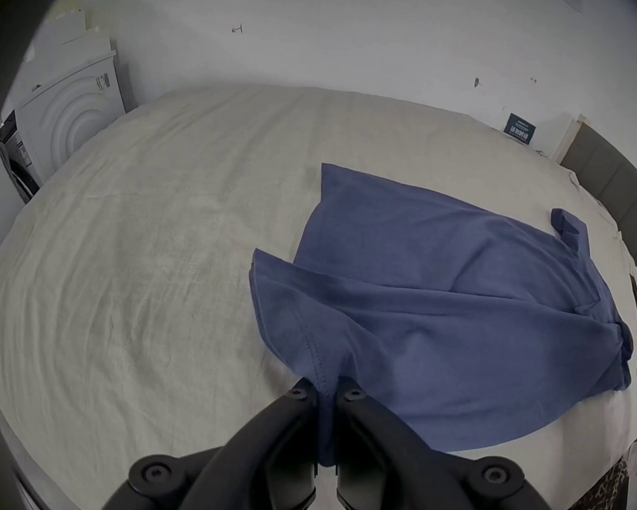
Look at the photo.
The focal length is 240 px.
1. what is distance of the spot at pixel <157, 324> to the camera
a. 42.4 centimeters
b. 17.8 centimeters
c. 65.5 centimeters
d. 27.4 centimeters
b
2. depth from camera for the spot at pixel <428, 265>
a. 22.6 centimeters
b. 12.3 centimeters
a
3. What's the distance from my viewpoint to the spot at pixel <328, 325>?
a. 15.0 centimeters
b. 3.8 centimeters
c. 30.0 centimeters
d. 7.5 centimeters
a
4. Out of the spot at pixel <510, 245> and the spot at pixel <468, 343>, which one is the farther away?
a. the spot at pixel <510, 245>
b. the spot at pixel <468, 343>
a
